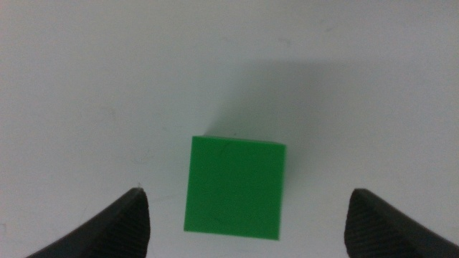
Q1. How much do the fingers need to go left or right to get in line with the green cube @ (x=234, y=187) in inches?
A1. left by 0.1

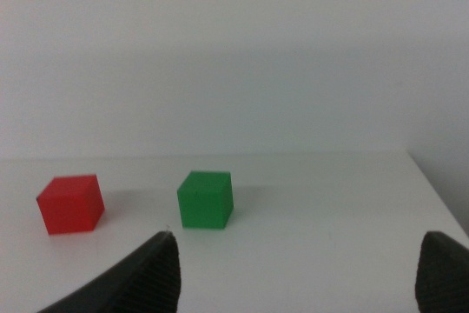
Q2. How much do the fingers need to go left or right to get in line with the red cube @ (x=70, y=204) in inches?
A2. left by 9.5

